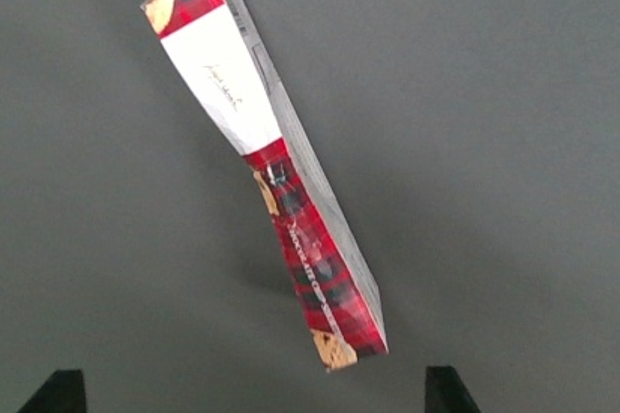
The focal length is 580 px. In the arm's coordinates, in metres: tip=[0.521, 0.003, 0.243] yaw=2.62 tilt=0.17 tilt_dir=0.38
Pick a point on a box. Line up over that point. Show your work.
Box: pixel (267, 168)
Where the gripper would land: (300, 194)
Error right in the picture: about -0.017 m
Error up in the picture: about 0.016 m
Picture right, in the arm's axes = (cos(yaw), sin(yaw)) = (cos(2.62), sin(2.62)) = (-0.867, 0.498)
Picture up, in the arm's axes = (-sin(yaw), cos(yaw)) = (-0.498, -0.867)
Move = error right * picture right + error up * picture up = -0.017 * (-0.867, 0.498) + 0.016 * (-0.498, -0.867) = (0.007, -0.022) m
Target = tip + move = (0.521, 0.003) + (0.007, -0.022) = (0.528, -0.019) m
Length of the move = sqrt(0.007^2 + (-0.022)^2) = 0.023 m
Lined up before moving (within 0.02 m)? 0.023 >= 0.02, so no
